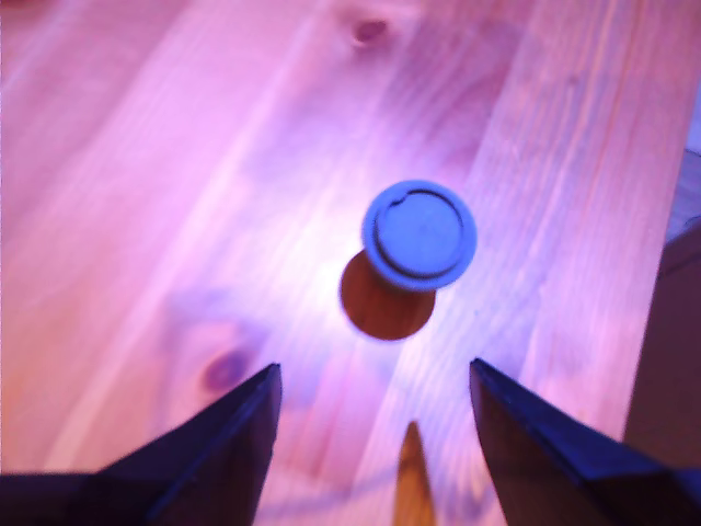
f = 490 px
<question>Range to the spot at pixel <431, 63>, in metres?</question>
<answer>Approximately 0.210 m</answer>
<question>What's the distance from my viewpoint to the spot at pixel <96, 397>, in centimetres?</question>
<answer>Approximately 15.5 cm</answer>
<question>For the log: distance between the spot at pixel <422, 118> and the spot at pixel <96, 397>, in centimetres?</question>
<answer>Approximately 15.5 cm</answer>
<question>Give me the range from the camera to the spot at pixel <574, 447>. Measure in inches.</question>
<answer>Approximately 3.3 in</answer>
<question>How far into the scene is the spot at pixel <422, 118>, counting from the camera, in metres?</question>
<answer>Approximately 0.201 m</answer>
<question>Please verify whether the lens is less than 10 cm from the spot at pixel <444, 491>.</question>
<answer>Nope</answer>
